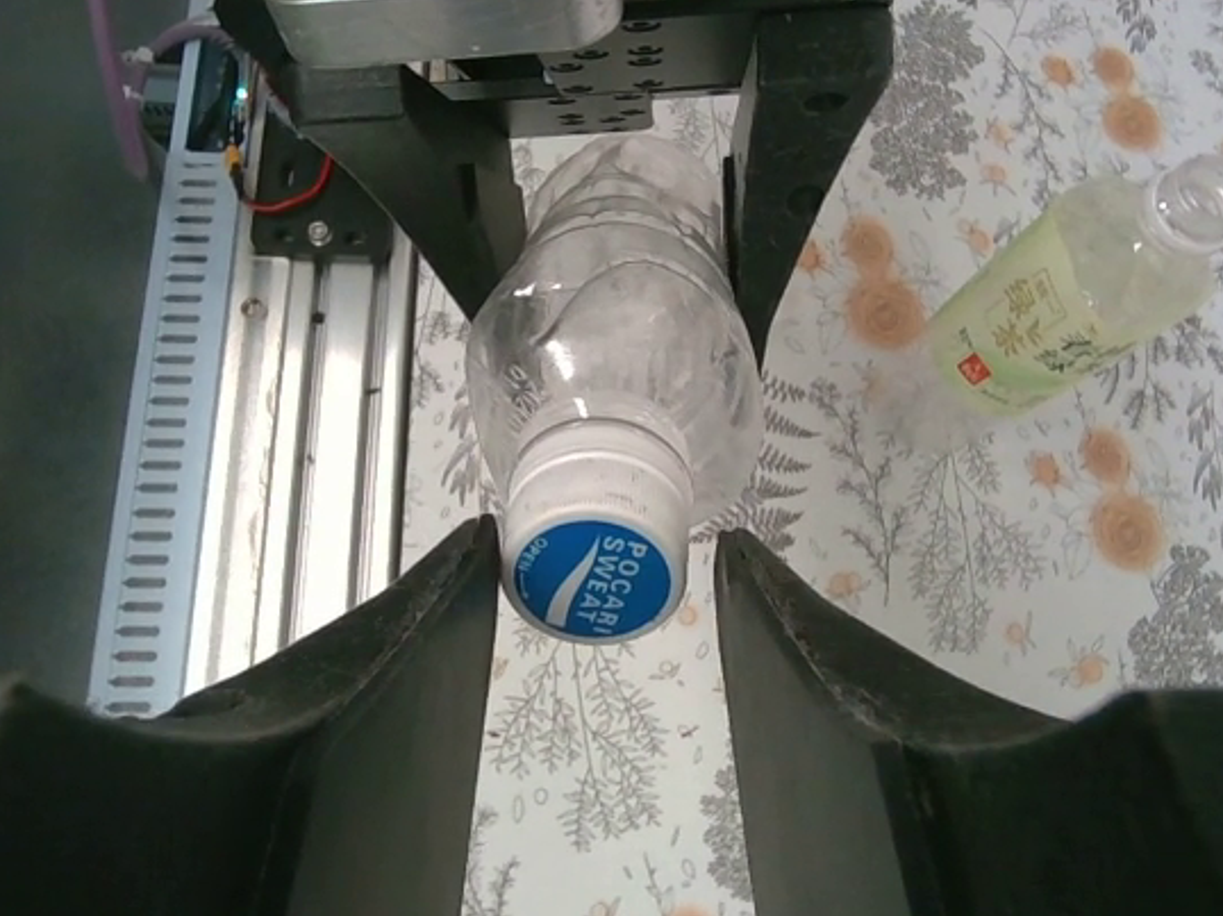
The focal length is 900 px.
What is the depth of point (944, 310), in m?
0.404
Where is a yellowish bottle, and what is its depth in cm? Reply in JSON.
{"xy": [1067, 298], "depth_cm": 31.9}
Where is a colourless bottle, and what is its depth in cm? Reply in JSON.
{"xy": [614, 307], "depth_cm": 16.4}
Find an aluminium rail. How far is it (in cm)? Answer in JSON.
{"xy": [271, 458], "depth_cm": 43.5}
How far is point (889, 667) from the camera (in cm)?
8.7
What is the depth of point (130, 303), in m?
0.448
